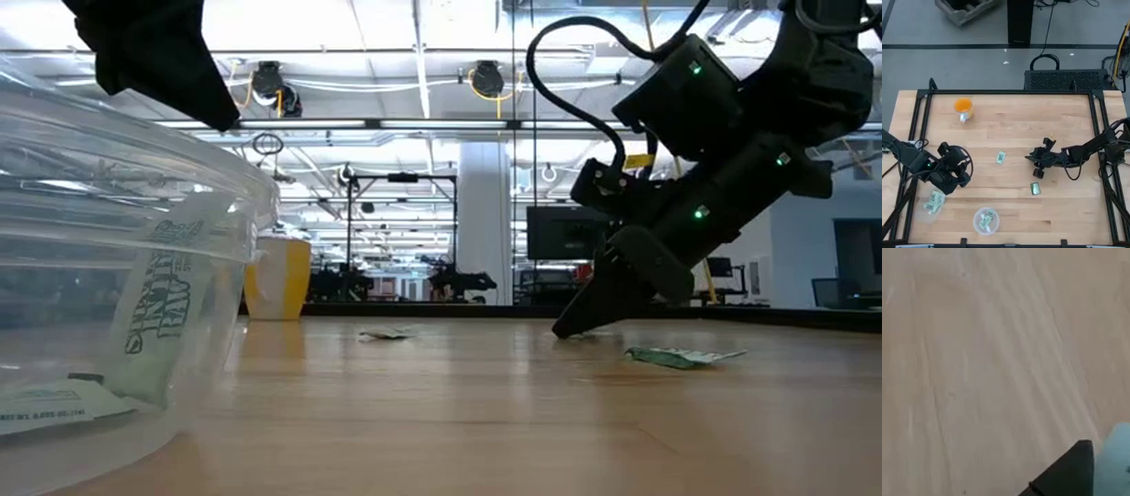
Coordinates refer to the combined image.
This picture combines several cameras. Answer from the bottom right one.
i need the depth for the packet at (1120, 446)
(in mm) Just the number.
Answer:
108
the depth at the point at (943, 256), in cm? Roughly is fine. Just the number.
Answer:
16
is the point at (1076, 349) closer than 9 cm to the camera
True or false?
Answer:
false
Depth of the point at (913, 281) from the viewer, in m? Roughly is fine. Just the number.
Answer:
0.15
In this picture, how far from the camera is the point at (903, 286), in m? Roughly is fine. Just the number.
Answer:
0.15
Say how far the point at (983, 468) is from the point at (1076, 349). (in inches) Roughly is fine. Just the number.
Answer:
2
